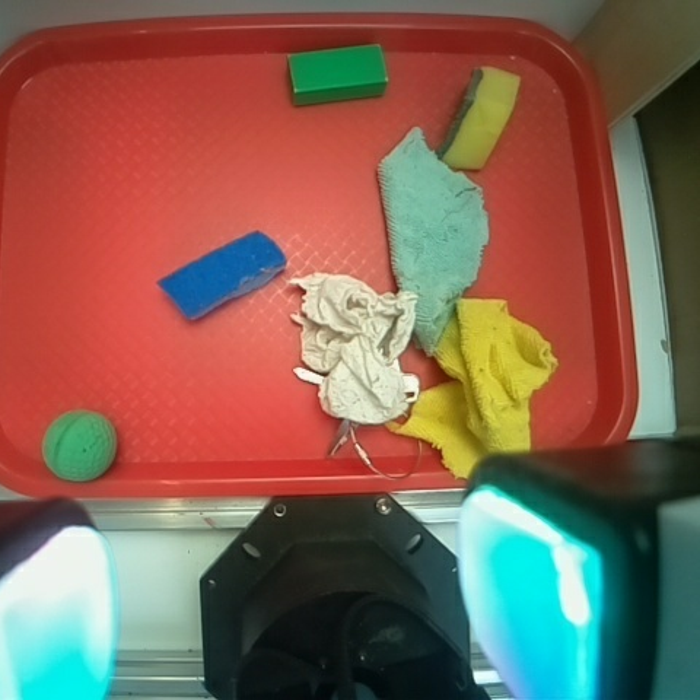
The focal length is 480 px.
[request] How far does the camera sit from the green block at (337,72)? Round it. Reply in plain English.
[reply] In camera coordinates, the green block at (337,72) has a depth of 29 cm.
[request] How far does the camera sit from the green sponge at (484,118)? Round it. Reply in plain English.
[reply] In camera coordinates, the green sponge at (484,118) has a depth of 27 cm.
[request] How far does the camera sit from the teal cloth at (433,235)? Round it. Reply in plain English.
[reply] In camera coordinates, the teal cloth at (433,235) has a depth of 29 cm.
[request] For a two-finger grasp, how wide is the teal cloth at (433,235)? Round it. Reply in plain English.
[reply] To fit around the teal cloth at (433,235), the fingers should spread 6 cm.
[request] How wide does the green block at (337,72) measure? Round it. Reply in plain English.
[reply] The width of the green block at (337,72) is 3 cm.
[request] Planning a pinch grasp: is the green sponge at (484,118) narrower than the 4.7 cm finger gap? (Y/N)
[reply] Y.
